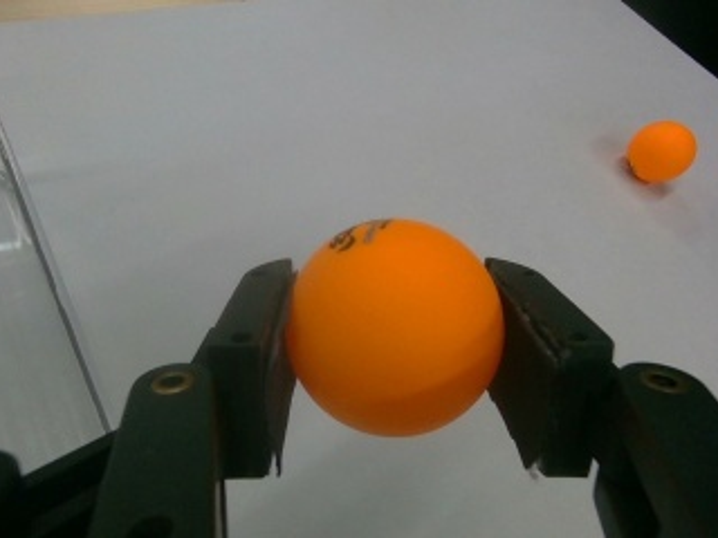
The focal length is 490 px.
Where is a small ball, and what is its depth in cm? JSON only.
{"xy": [663, 151], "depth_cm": 31.0}
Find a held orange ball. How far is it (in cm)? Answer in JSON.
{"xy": [398, 330], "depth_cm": 6.9}
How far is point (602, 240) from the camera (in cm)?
29.4
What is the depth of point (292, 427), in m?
0.192
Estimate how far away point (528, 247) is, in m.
0.276
